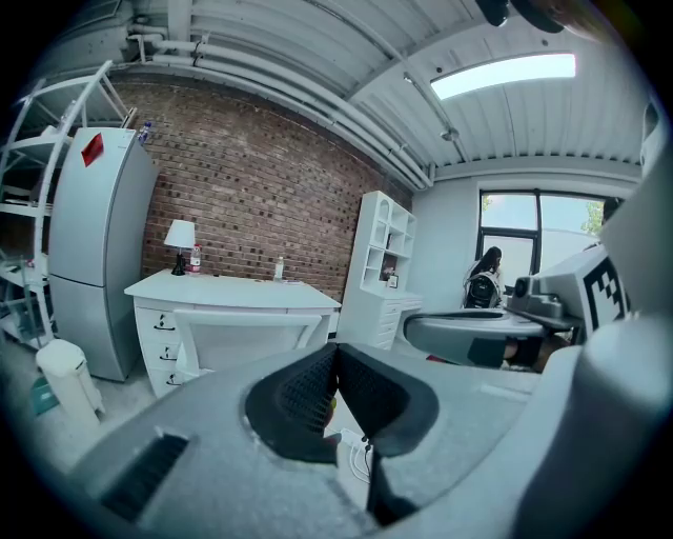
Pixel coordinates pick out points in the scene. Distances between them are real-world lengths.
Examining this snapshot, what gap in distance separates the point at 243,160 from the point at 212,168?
0.280 meters

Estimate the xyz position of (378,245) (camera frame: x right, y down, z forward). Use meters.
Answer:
(0.489, -0.243, 1.823)

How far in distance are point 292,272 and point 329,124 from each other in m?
1.704

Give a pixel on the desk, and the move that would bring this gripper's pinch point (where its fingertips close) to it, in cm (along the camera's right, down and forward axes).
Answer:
[227,295], offset (-61.4, 10.8, 66.9)

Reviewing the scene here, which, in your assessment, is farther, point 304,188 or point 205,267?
point 304,188

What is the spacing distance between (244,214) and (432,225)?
2.635 meters

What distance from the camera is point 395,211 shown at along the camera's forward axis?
202.2cm

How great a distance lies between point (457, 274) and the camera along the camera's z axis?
1.999 m

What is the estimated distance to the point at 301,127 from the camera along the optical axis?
1384mm

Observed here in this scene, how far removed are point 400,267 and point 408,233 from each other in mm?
566

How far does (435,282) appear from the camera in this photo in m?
2.224

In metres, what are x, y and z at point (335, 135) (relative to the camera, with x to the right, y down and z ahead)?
(-0.005, -1.615, 1.628)

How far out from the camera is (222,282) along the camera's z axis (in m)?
0.960

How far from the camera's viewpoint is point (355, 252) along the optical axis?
6.200 feet

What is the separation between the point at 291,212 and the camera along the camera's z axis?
1.501 meters

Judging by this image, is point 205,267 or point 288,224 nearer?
point 205,267

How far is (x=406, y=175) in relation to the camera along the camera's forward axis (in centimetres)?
218.1

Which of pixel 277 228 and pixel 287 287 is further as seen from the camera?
pixel 277 228
